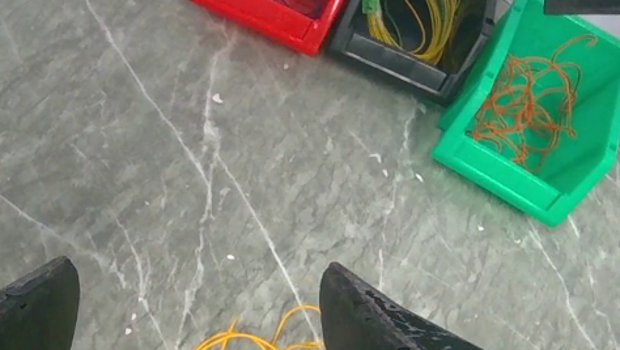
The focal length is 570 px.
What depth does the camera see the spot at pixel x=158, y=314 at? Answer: About 38.4 centimeters
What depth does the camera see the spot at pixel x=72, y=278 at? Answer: About 13.6 centimeters
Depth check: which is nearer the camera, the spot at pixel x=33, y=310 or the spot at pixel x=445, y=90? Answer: The spot at pixel x=33, y=310
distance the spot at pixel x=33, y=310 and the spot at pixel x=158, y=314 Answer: About 29.3 centimeters
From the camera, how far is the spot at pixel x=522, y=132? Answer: About 56.7 centimeters
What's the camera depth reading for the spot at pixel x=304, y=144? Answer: About 48.9 centimeters
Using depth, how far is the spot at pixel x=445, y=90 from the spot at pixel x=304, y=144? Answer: About 13.4 centimeters
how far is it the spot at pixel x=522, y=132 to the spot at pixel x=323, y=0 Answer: About 22.4 centimeters
